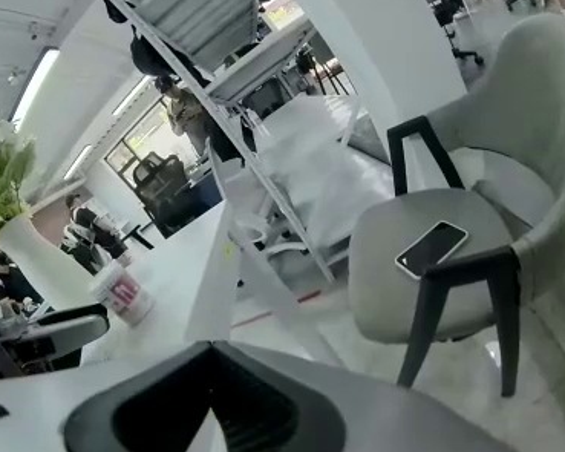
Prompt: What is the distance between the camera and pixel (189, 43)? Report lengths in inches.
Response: I'd say 44.8 in.

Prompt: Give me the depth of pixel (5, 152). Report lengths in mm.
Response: It's 149 mm away.

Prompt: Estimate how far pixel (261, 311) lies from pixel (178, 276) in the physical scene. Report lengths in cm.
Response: Roughly 106.9 cm in a straight line.

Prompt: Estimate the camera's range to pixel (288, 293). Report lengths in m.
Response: Roughly 0.540 m from the viewpoint.

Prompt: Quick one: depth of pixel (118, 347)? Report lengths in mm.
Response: About 215 mm.

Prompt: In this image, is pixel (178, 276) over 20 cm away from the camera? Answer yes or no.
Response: Yes

